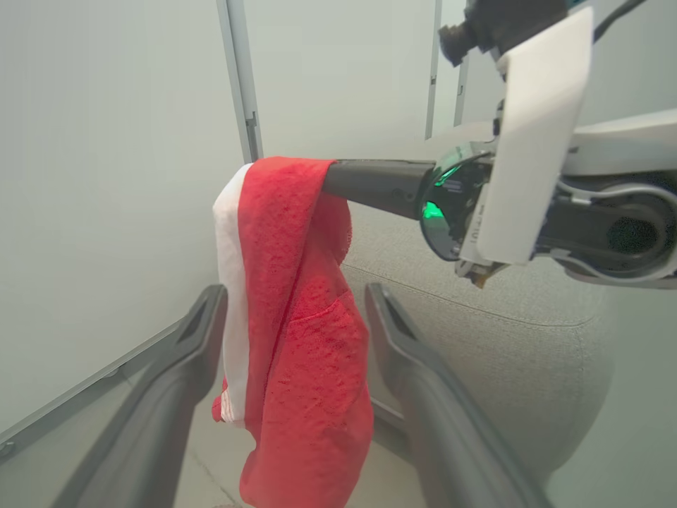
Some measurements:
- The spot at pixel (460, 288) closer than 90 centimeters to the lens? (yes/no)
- yes
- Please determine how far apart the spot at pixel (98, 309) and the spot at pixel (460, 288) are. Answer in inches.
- approx. 26.4 inches
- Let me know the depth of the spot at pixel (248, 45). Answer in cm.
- approx. 79.4 centimeters
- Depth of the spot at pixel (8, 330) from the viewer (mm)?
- approx. 520 millimeters
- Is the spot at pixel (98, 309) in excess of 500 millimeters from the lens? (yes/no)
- yes
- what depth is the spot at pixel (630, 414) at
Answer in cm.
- approx. 65.3 centimeters
